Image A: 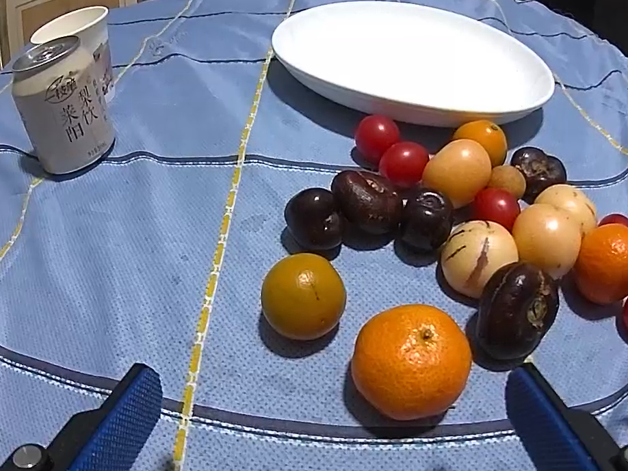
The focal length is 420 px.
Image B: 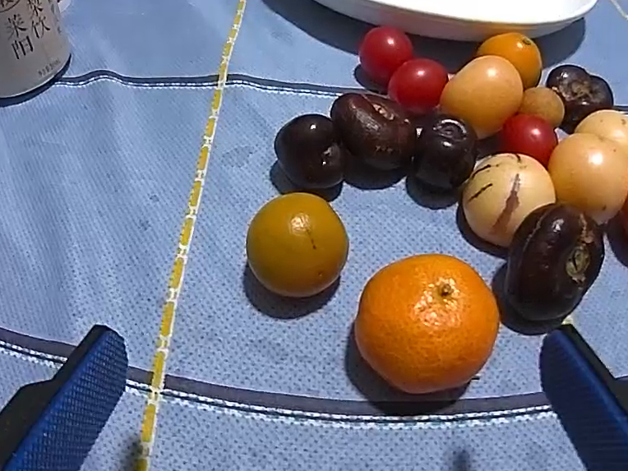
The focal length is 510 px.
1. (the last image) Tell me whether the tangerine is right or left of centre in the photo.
Right.
